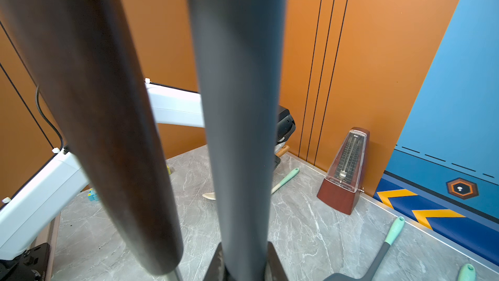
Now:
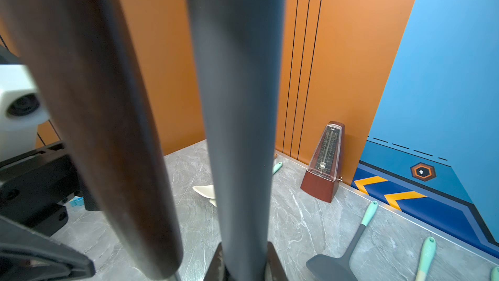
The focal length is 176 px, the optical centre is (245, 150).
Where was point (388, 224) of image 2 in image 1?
[417, 244]
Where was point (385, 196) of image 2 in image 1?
[413, 212]
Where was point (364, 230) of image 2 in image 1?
[388, 249]
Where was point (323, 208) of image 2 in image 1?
[341, 221]
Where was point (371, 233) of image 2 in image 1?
[396, 254]
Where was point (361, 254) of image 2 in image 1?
[385, 276]
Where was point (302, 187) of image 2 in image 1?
[318, 196]
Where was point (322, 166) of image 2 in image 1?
[342, 175]
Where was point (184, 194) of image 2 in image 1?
[196, 195]
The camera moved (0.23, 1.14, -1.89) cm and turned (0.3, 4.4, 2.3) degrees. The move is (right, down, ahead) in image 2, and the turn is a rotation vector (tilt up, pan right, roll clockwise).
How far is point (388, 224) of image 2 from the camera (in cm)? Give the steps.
Same point in image 1: (417, 244)
Lens distortion: small, but non-square pixels can throw off triangulation
Depth by eye ≈ 44.6 cm
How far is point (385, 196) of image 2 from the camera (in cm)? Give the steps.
Same point in image 1: (413, 212)
Lens distortion: small
With the camera's turn undone = (413, 212) rotated by (-0.3, -4.4, -2.3) degrees = (391, 203)
Parallax in y = 203 - 196 = 7 px, too small to triangulate
Depth by eye ≈ 52.7 cm
